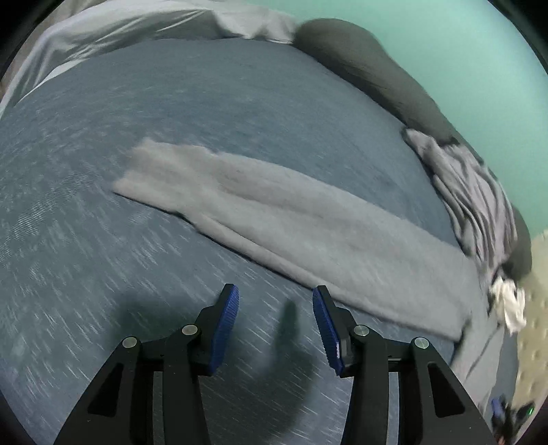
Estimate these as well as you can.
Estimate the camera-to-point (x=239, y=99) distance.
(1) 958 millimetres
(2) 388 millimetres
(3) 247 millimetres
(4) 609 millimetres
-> 3
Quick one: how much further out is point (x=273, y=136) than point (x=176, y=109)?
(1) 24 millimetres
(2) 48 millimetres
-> 2
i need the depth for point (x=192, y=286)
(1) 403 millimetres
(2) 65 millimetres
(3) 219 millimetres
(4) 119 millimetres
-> 4
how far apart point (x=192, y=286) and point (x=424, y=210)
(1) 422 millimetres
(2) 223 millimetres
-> 1
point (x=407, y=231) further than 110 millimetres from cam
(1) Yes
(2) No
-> 1
